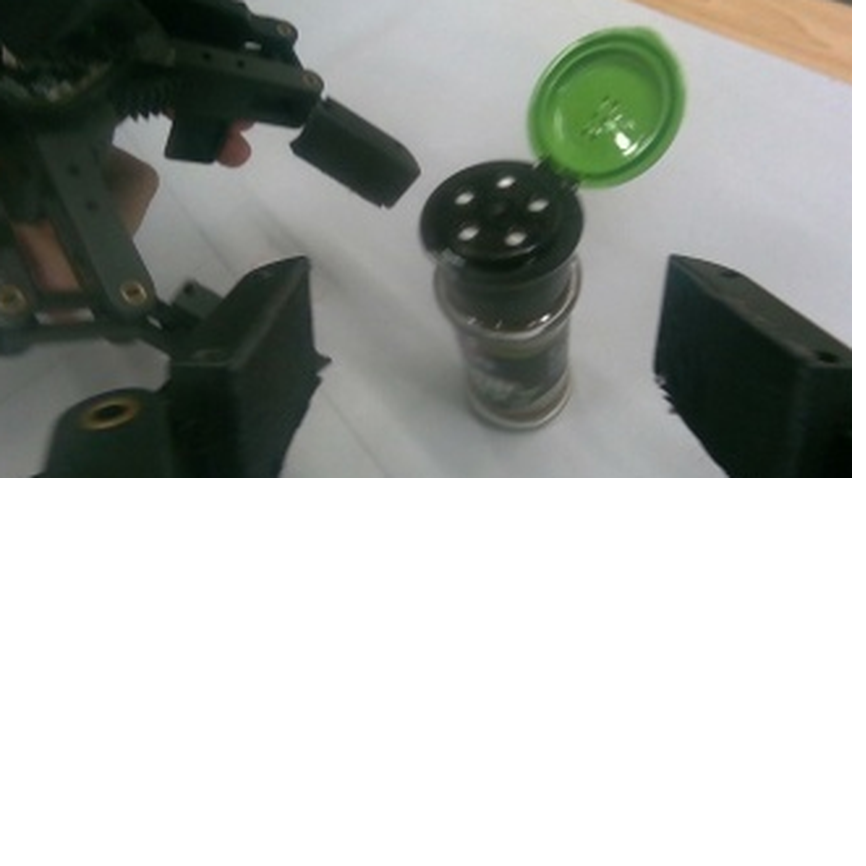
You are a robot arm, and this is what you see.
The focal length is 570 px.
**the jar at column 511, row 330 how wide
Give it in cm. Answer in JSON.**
{"value_cm": 3.8}

